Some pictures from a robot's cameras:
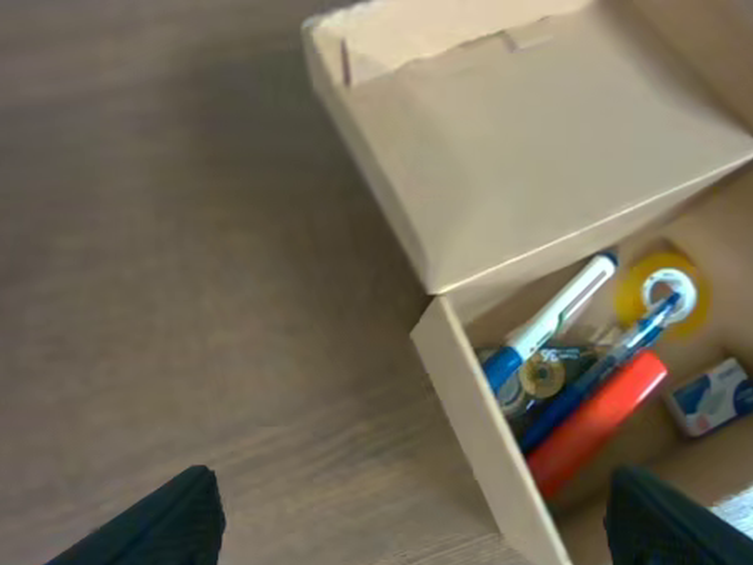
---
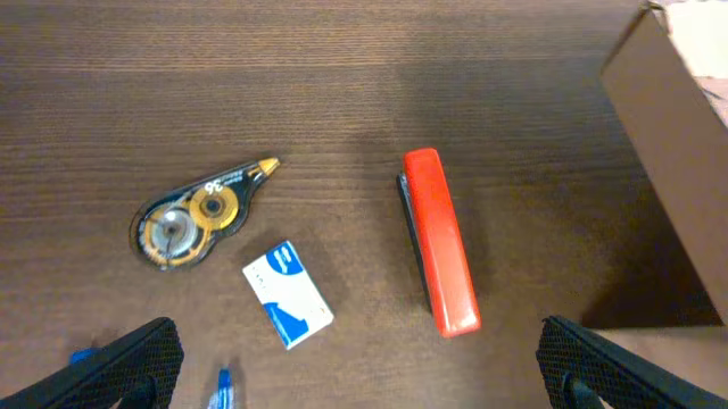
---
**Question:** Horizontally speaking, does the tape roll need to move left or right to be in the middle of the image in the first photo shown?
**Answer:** left

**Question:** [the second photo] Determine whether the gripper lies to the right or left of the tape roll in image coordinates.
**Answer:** right

